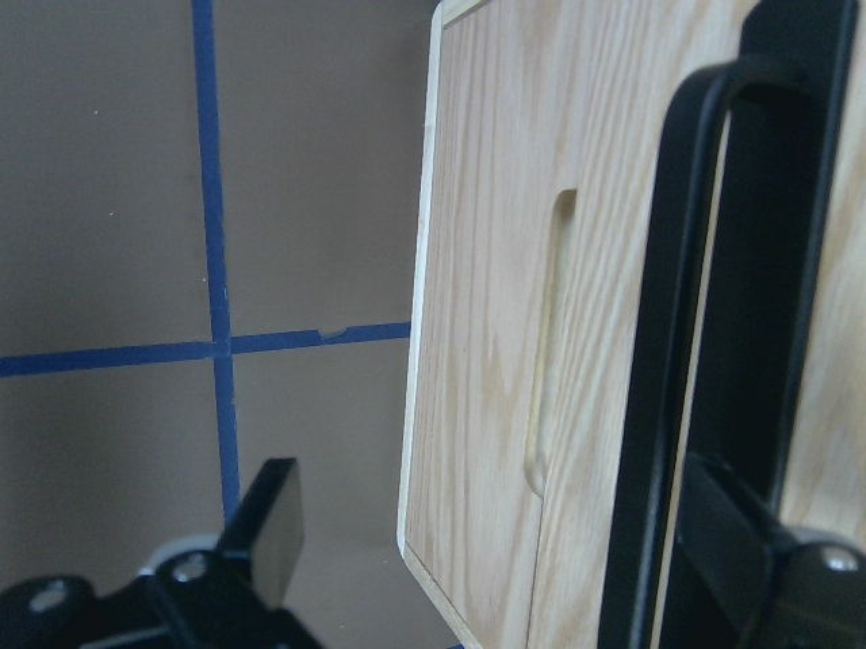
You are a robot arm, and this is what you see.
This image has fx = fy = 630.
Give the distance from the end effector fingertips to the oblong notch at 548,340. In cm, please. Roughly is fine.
Around 10 cm to the oblong notch at 548,340.
